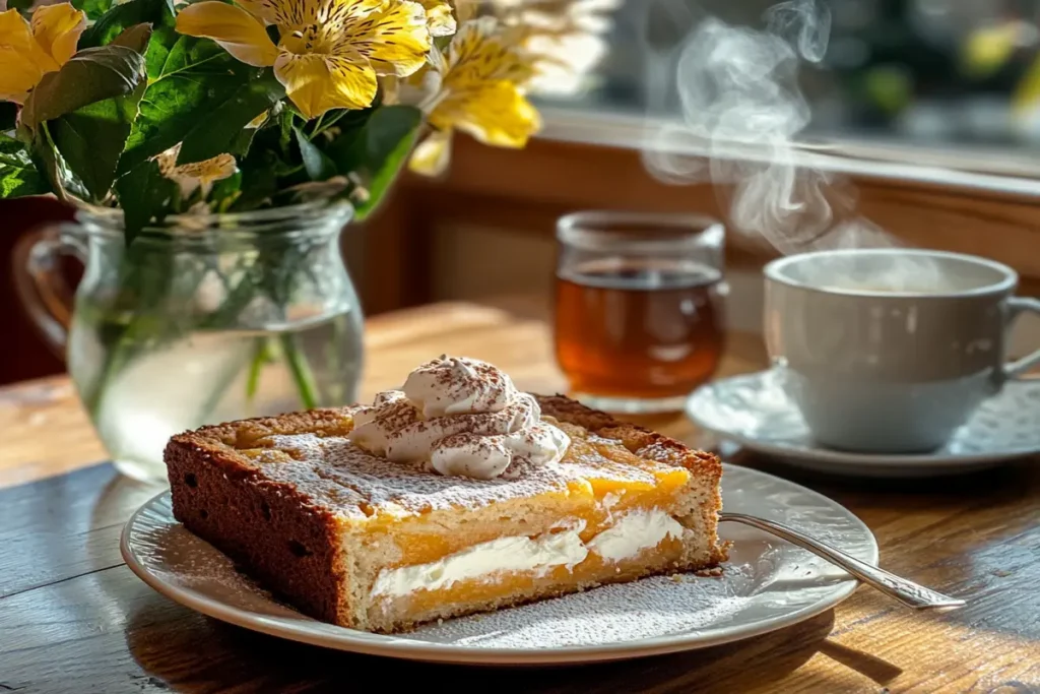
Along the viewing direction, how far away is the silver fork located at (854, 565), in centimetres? around 61.4 cm
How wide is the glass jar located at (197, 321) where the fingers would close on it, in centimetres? around 11.5 cm
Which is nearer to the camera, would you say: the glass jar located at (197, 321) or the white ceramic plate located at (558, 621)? the white ceramic plate
